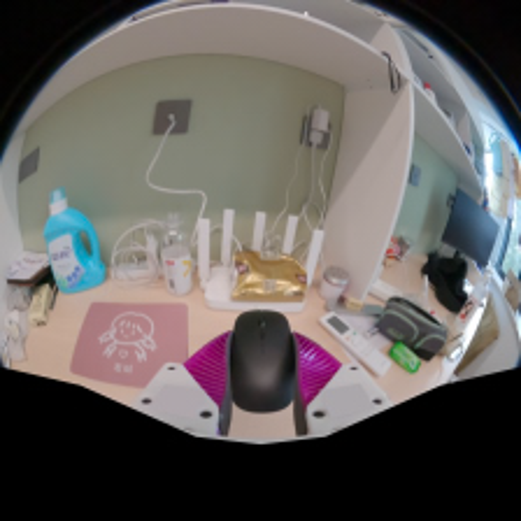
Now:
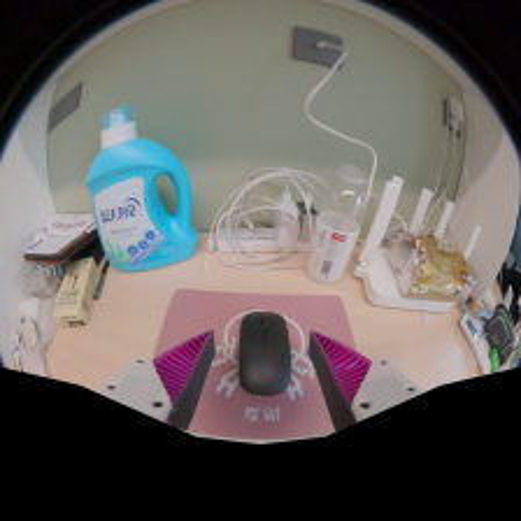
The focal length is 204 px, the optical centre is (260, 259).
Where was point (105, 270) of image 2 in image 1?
[56, 292]
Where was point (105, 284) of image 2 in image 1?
[56, 301]
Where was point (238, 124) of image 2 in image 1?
[122, 192]
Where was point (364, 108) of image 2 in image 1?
[205, 160]
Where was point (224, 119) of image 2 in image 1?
[114, 189]
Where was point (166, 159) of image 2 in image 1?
[82, 221]
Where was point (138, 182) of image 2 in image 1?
[68, 237]
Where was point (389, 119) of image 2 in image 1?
[230, 162]
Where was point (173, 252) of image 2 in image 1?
[91, 279]
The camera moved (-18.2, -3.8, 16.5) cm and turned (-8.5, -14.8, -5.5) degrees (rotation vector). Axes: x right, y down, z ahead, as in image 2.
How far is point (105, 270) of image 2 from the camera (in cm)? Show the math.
Match in image 1: (56, 292)
Lens distortion: too large to triangulate
Estimated depth ~ 31.0 cm
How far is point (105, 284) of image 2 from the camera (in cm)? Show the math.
Match in image 1: (56, 301)
Lens distortion: too large to triangulate
Estimated depth ~ 28.6 cm
